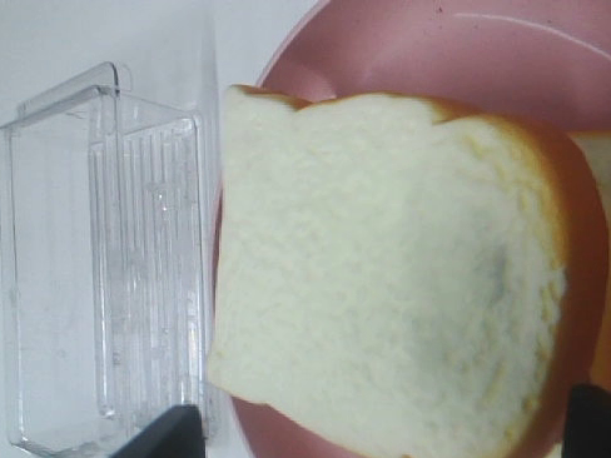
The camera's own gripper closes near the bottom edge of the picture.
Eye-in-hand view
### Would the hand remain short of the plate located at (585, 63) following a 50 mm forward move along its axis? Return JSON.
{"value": true}

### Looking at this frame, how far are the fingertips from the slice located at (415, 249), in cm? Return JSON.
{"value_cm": 5.4}

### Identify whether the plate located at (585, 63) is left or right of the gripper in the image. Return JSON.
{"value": "right"}

